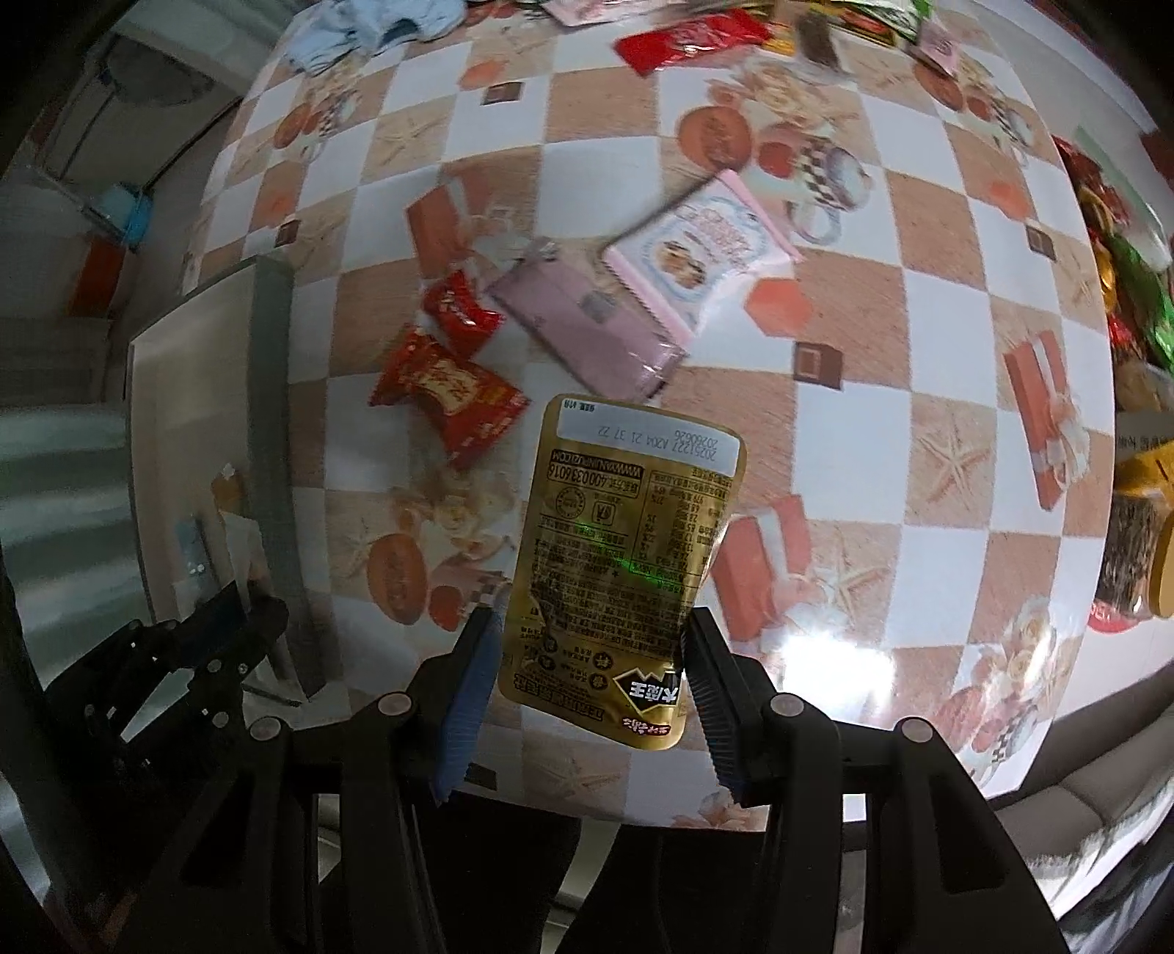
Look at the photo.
so where's the gold bar wrapper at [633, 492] relative to the camera? x, y, z please, in cm, axes x right, y down, z forward.
(1.1, -0.2, 11.6)
